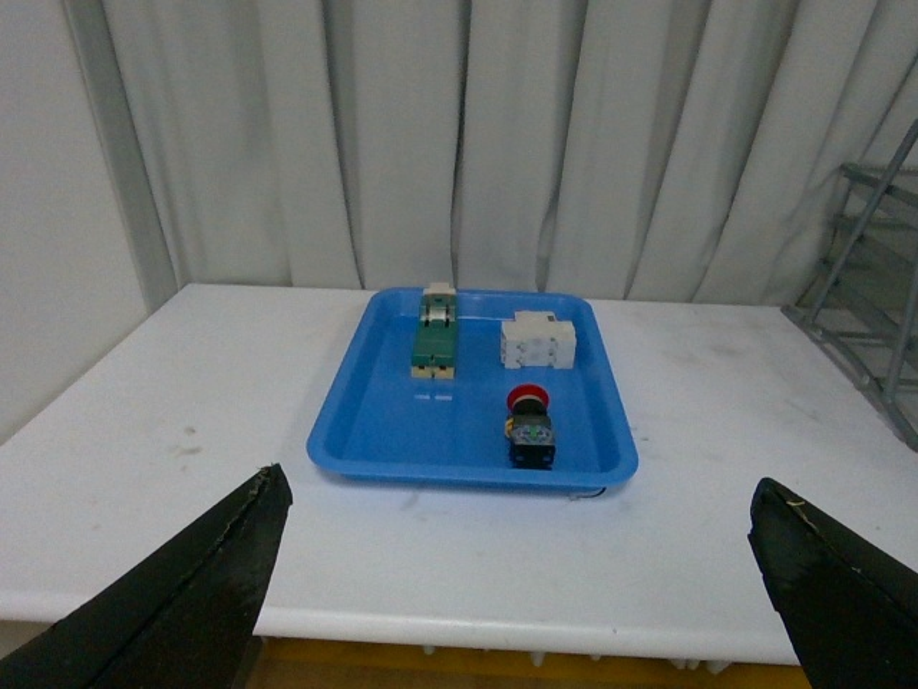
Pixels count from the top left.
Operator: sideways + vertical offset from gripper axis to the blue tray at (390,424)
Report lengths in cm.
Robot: 7.1 centimeters to the left, then 25.1 centimeters down
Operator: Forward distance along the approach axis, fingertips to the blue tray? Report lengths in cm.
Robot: 34.7 centimeters
